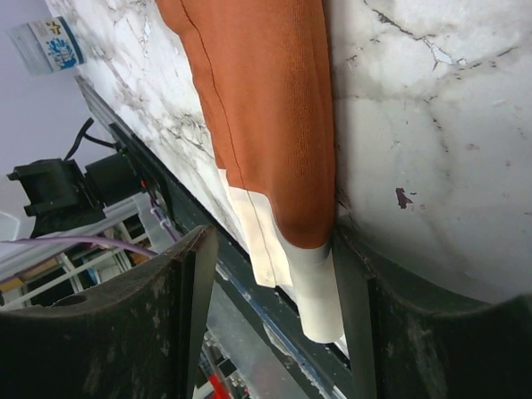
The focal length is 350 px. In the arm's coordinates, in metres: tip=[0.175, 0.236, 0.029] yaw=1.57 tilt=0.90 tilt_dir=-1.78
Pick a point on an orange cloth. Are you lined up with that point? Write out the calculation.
Orange cloth: at (249, 27)
Where the gripper would land, going straight down: (276, 231)
Error right in the picture ≈ -0.009 m
Error up in the picture ≈ 0.080 m
Picture right, in the arm's axes = (cos(yaw), sin(yaw)) = (cos(1.57), sin(1.57)) = (0.001, 1.000)
Picture up, in the arm's axes = (-sin(yaw), cos(yaw)) = (-1.000, 0.001)
Move = error right × picture right + error up × picture up = -0.009 × (0.001, 1.000) + 0.080 × (-1.000, 0.001) = (-0.080, -0.009) m
Target = tip + move = (0.175, 0.236) + (-0.080, -0.009) = (0.095, 0.227) m
Distance to move = √((-0.080)² + (-0.009)²) = 0.081 m
Lined up (within 0.02 m)? 0.081 ≥ 0.02, so no
